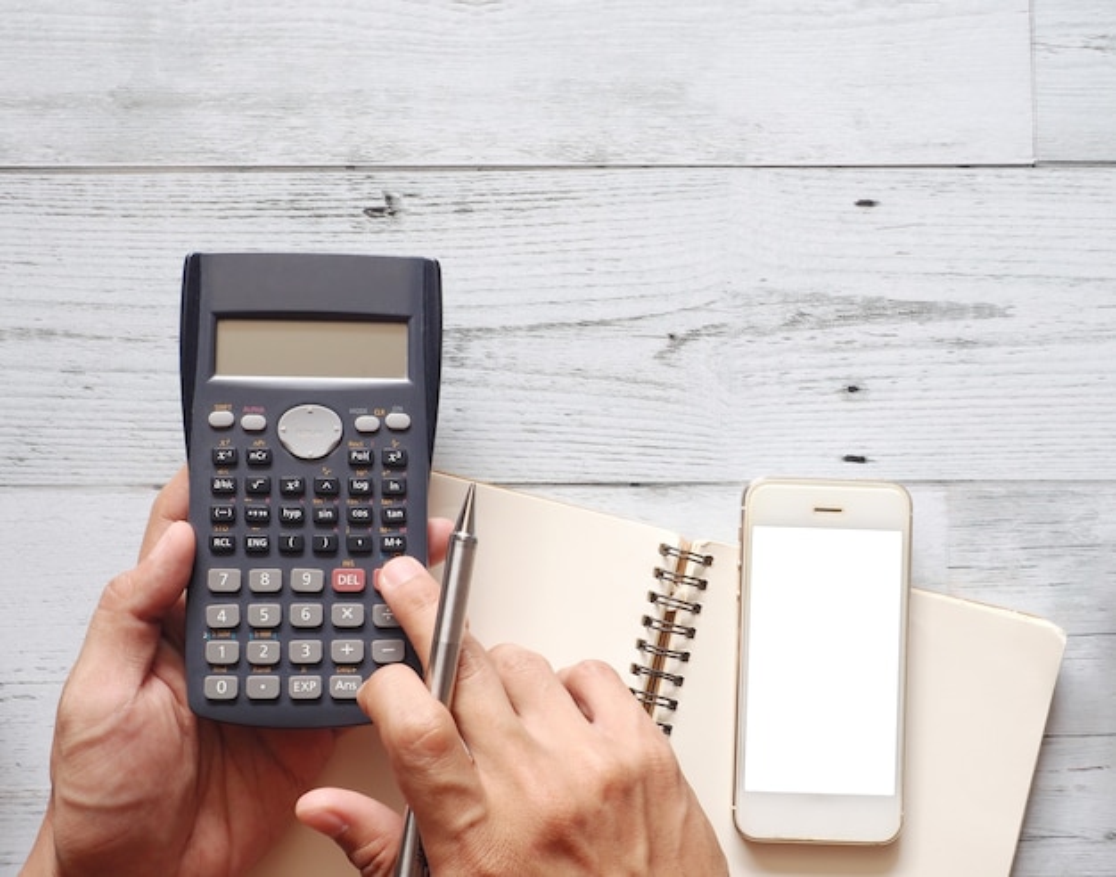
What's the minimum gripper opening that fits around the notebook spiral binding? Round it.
Approximately 0.02m.
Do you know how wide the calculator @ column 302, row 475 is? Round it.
Approximately 0.08m.
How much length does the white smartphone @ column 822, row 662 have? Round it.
Approximately 0.12m.
